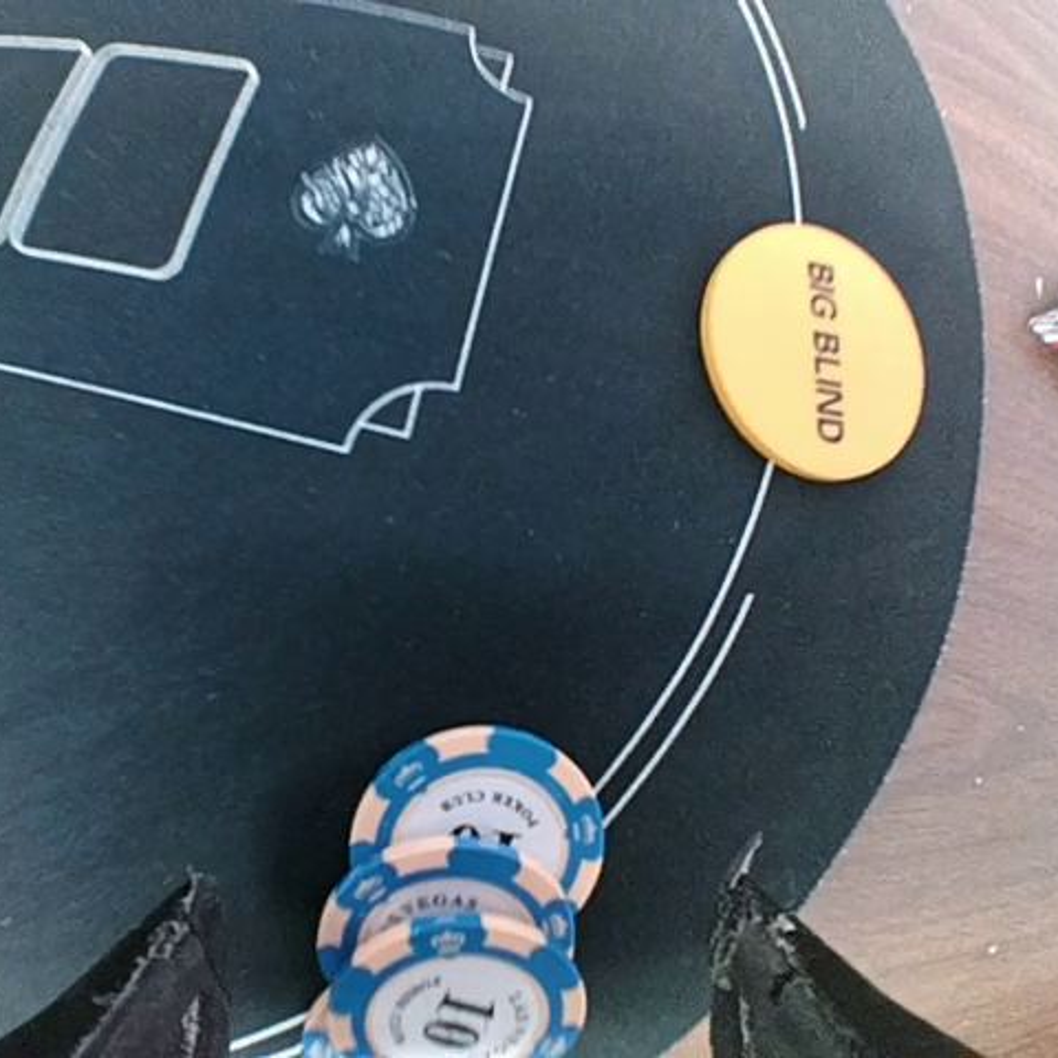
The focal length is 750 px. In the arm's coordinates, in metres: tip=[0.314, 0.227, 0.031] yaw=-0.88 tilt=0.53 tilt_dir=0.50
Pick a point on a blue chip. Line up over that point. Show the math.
Blue chip: pixel (457, 986)
Spot straight below the gripper: (467, 922)
Offset right in the image ≈ -0.002 m
Offset up in the image ≈ -0.010 m
Image right, in the arm's axes = (cos(yaw), sin(yaw)) = (cos(-0.88), sin(-0.88)) = (0.637, -0.771)
Image up, in the arm's axes = (-sin(yaw), cos(yaw)) = (0.771, 0.637)
Move = offset right × image right + offset up × image up = -0.002 × (0.637, -0.771) + (-0.010) × (0.771, 0.637) = (-0.009, -0.005) m
Target = tip + move = (0.314, 0.227) + (-0.009, -0.005) = (0.305, 0.222) m
Distance to move = √((-0.009)² + (-0.005)²) = 0.010 m
Lined up before the move (within 0.02 m)? 0.010 < 0.02, so yes
